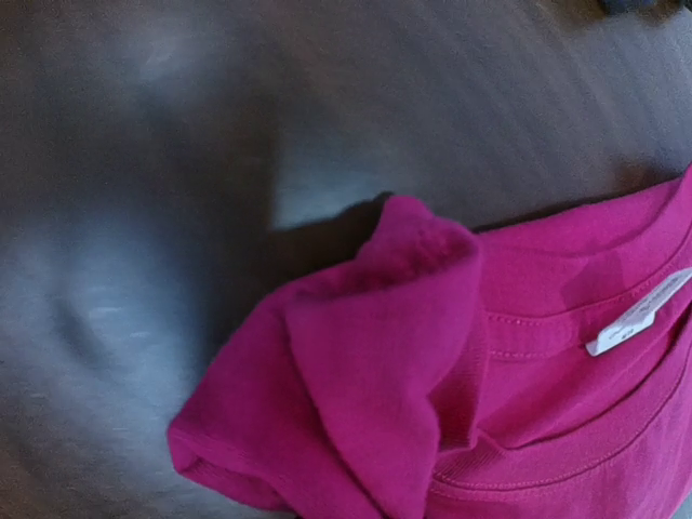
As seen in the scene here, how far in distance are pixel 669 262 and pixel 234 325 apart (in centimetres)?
15.7

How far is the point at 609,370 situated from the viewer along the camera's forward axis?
0.102m

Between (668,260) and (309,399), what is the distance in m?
0.142

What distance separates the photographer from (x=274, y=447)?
6.2 cm

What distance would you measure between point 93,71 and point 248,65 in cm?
4.2

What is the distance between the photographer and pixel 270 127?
8.3cm

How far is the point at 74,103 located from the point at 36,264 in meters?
0.044

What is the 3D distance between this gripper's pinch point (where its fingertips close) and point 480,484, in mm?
43

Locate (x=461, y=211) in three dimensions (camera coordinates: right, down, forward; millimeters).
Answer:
(30, -13, 97)

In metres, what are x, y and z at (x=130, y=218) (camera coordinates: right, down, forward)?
(-0.054, -0.009, 0.079)

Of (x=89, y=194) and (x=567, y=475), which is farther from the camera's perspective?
(x=567, y=475)

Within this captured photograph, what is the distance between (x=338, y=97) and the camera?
0.280ft

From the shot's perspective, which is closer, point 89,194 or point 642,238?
point 89,194

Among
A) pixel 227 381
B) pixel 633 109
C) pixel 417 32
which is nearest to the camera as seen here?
pixel 227 381

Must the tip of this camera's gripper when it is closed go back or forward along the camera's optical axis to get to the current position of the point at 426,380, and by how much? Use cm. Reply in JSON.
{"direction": "back", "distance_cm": 2.3}

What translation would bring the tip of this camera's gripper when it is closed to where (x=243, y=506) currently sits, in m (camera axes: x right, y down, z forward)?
(-0.037, 0.027, 0.005)

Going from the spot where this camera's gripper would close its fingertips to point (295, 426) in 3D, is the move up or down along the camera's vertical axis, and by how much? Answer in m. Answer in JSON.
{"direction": "up", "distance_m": 0.023}

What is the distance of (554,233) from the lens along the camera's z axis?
9.6 cm

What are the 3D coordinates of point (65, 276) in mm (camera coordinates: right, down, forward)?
(-75, 5, 76)

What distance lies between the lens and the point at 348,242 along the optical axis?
0.299ft

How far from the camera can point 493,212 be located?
0.099 m

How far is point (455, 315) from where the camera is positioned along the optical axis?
73mm

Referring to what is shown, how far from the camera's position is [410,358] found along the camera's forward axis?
0.068 m

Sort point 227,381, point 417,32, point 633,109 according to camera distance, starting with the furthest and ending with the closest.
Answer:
point 633,109 > point 417,32 > point 227,381

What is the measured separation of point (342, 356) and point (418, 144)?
5.7 centimetres

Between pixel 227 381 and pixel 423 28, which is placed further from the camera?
pixel 423 28

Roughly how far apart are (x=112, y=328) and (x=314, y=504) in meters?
0.066
